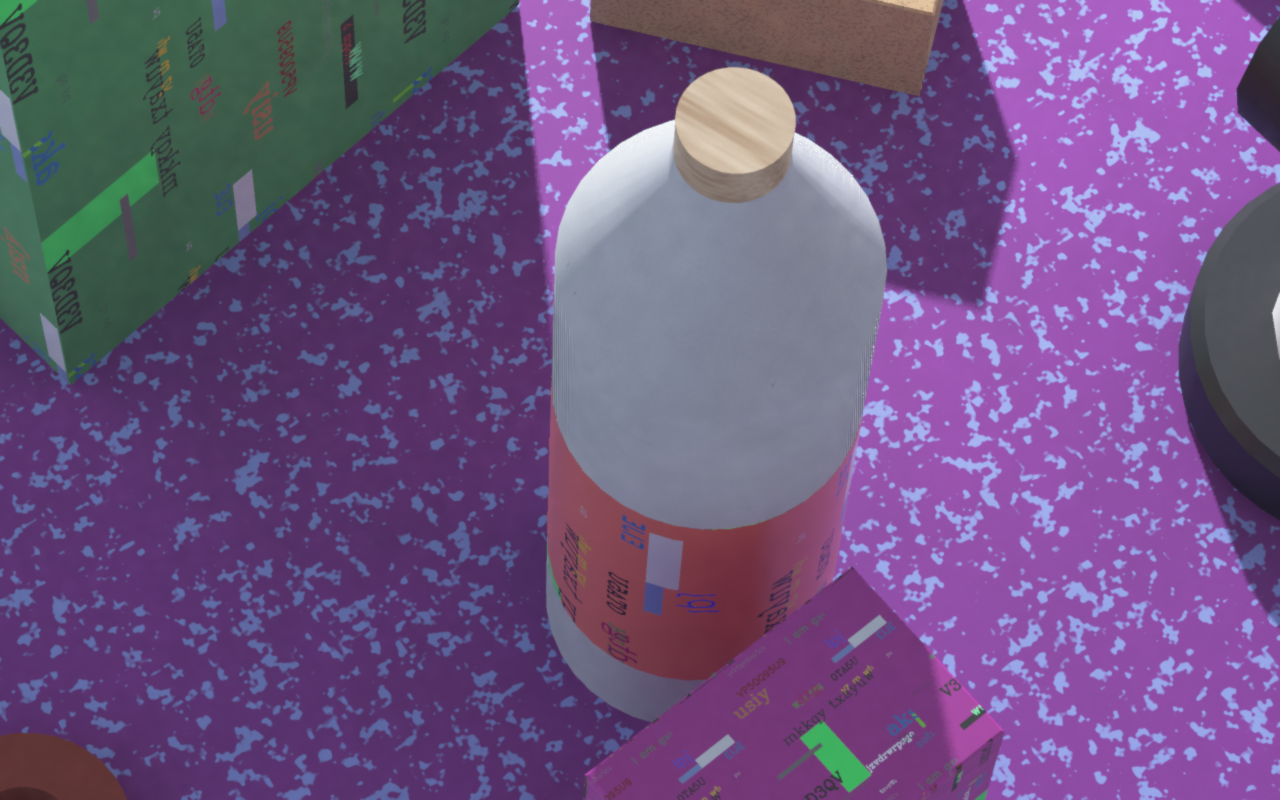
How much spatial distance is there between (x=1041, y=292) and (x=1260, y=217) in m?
0.076

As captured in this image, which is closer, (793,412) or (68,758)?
(793,412)

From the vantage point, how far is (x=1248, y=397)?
1.386 meters

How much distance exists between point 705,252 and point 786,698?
0.138 metres

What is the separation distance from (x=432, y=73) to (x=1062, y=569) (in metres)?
0.264

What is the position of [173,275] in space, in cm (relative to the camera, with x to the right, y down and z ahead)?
(-14.8, -4.0, 141.5)

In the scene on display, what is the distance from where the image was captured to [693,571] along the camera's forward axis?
1.259 meters

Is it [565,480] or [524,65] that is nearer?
[565,480]

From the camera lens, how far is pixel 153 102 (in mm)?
1314

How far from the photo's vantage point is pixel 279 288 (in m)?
1.431

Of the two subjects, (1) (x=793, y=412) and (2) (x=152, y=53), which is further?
(2) (x=152, y=53)

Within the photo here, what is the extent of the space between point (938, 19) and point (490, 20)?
0.149m

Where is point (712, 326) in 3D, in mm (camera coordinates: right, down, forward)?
(19, -19, 1145)

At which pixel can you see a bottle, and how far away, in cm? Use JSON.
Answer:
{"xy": [703, 389], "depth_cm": 115.7}

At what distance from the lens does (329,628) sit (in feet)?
4.535

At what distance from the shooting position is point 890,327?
56.36 inches

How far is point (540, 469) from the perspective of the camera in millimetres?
1407

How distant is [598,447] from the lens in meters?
1.213
